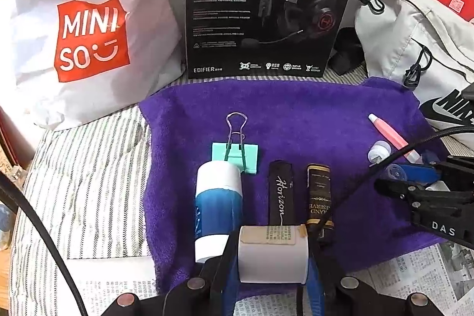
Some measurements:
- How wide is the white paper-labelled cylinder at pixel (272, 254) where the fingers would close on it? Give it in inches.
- Approximately 1.2 inches
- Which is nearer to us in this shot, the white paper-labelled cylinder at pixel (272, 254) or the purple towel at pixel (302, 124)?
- The white paper-labelled cylinder
